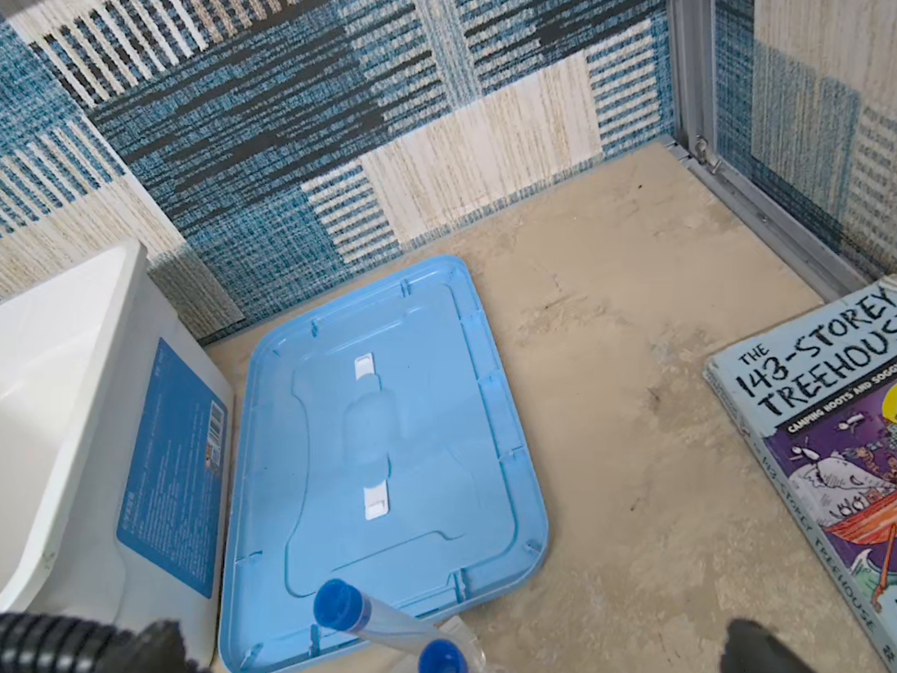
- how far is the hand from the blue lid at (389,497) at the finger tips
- roughly 338 mm
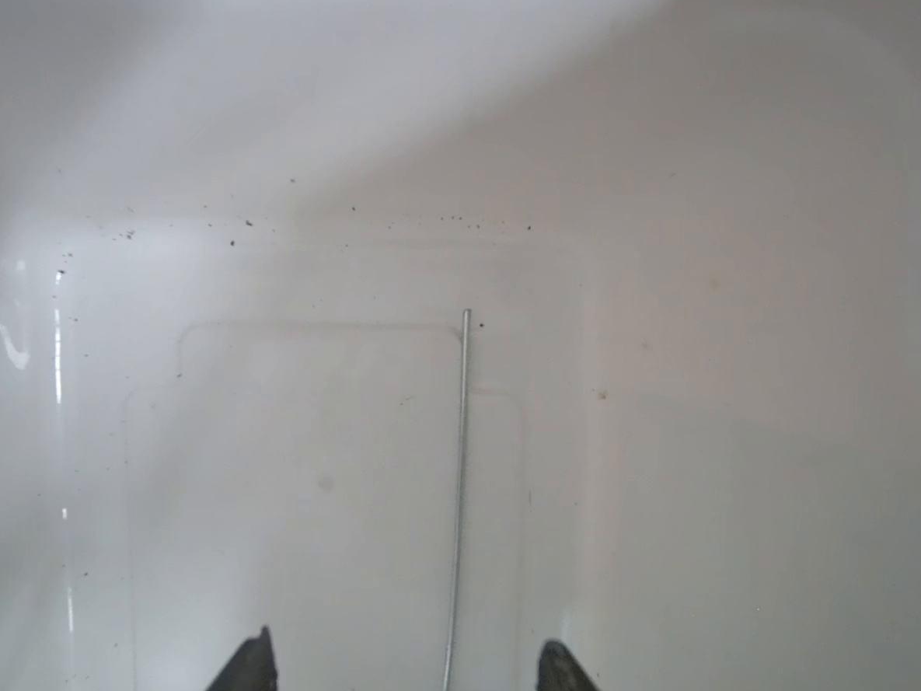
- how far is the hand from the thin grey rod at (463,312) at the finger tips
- roughly 107 mm
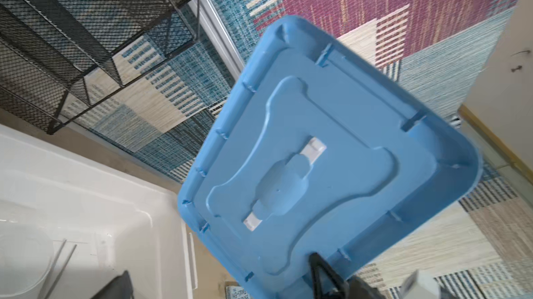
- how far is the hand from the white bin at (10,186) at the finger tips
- roughly 363 mm
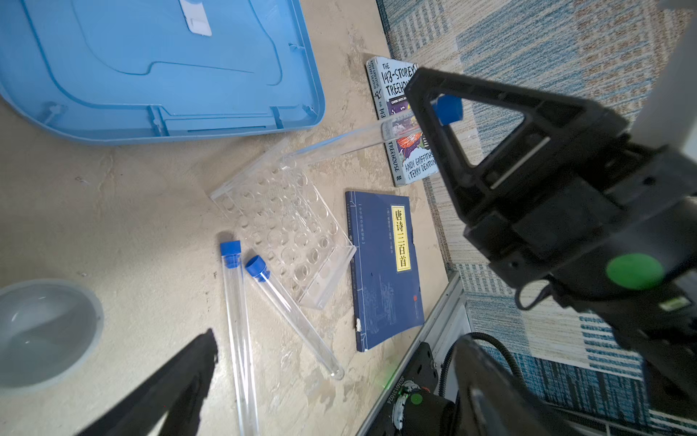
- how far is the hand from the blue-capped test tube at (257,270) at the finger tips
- roughly 134 mm
